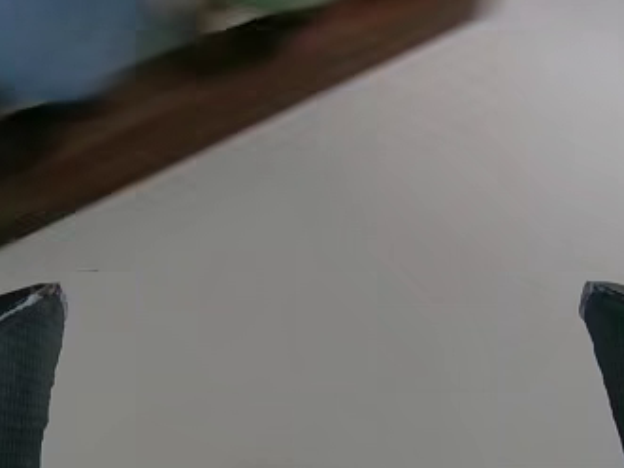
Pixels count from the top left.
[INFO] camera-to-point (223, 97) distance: 8.4 inches.
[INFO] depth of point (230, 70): 8.5 inches.
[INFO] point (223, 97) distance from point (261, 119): 0.8 inches.
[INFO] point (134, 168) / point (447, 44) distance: 5.3 inches.
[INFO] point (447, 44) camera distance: 11.0 inches.
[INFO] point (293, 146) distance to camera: 9.1 inches.
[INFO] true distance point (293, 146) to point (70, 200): 2.8 inches.
